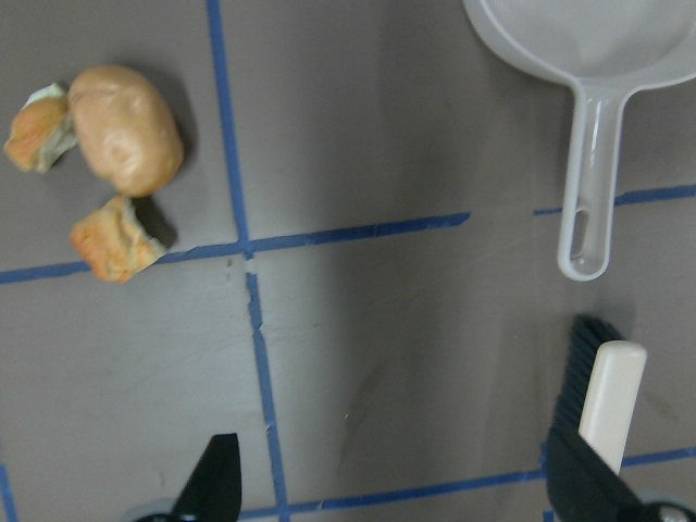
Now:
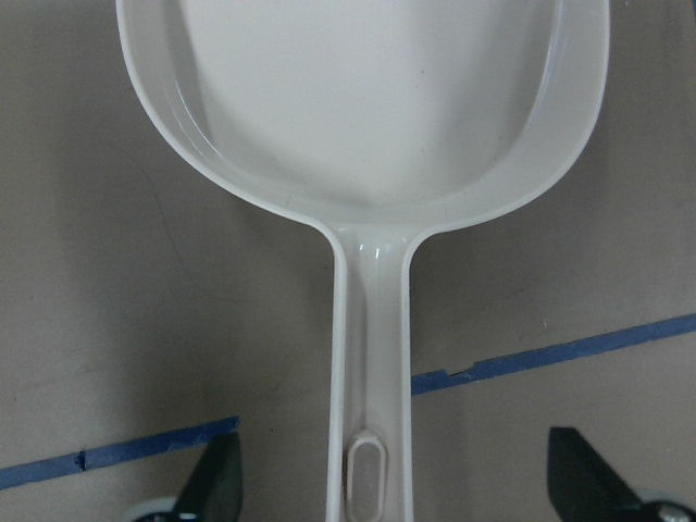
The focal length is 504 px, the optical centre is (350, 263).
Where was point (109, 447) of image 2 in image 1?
[392, 223]
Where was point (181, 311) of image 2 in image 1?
[443, 141]
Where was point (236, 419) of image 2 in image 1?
[469, 213]
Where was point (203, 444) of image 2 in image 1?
[447, 227]
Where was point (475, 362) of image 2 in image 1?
[626, 192]
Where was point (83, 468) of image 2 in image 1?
[374, 235]
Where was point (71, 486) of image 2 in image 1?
[367, 244]
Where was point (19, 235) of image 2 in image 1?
[349, 83]
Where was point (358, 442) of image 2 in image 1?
[578, 209]
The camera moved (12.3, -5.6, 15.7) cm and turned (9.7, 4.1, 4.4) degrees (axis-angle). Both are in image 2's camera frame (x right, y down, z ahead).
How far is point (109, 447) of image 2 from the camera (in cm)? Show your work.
In image 1: (392, 223)
Lens distortion: small
With the camera's turn undone = (392, 223) rotated by (-9.7, -4.1, -4.4) degrees = (356, 307)
Disparity in x = 356 - 109 = 247 px
Pixels from centre = 356 - 350 = 6 px
Depth = (focal length * move right - pixels from centre * move ahead) / disparity = (504 * 12.3 - 6 * 15.7) / 247 = (6199.2 - 94.2) / 247 = 6105 / 247 = 24.7 cm
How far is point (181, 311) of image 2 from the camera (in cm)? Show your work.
In image 1: (443, 141)
Lens distortion: small
With the camera's turn undone = (443, 141) rotated by (-9.7, -4.1, -4.4) degrees = (398, 224)
Disparity in x = 398 - 181 = 217 px
Pixels from centre = 398 - 350 = 48 px
Depth = (focal length * move right - pixels from centre * move ahead) / disparity = (504 * 12.3 - 48 * 15.7) / 217 = (6199.2 - 753.6) / 217 = 5445.6 / 217 = 25.1 cm
